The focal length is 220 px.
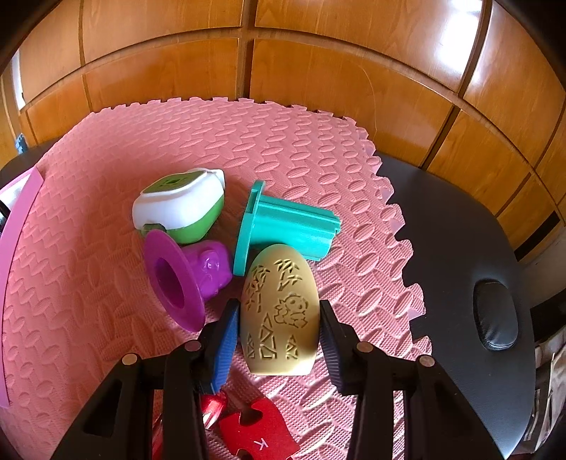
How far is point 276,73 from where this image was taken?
0.27m

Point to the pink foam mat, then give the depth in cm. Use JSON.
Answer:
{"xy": [283, 149], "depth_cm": 22.7}

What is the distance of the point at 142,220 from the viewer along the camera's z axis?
0.11 metres

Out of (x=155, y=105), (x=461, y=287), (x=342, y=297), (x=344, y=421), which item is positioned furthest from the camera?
(x=155, y=105)

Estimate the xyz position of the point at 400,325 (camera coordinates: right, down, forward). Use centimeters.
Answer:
(8.9, 5.7, 13.4)

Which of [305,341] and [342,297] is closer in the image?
[305,341]

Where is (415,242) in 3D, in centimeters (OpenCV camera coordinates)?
(13.4, -0.5, 18.4)

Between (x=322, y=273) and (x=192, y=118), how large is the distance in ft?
0.90

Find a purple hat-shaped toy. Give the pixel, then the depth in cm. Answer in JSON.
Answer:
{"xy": [188, 280], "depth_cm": 9.2}

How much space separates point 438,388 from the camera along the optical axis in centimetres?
4.9

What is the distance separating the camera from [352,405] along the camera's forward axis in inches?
3.93

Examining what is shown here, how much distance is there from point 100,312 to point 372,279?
19.8cm

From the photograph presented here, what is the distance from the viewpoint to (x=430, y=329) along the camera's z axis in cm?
13.4

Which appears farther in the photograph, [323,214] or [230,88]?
[230,88]

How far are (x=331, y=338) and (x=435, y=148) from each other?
1.477 feet

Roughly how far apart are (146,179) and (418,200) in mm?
312

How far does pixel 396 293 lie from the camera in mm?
148

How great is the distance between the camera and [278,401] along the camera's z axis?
9.9 centimetres

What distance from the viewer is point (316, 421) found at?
0.09 meters
